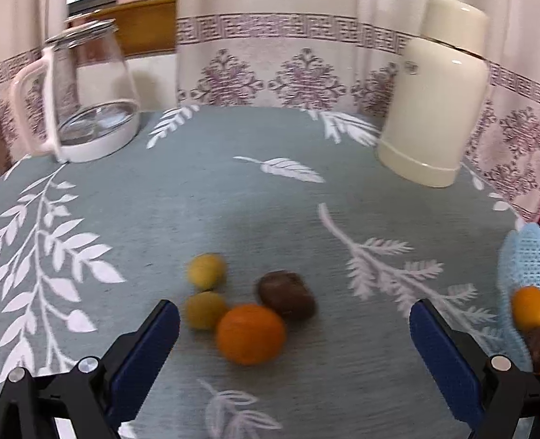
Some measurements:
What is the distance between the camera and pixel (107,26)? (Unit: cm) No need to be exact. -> around 29 centimetres
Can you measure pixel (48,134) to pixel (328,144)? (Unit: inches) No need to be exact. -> around 16 inches
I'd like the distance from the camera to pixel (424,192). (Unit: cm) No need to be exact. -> around 33 centimetres
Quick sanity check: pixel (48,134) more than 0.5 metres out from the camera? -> no
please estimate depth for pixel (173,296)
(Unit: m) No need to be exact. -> around 0.20 metres
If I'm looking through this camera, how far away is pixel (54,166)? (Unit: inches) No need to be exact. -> around 13 inches
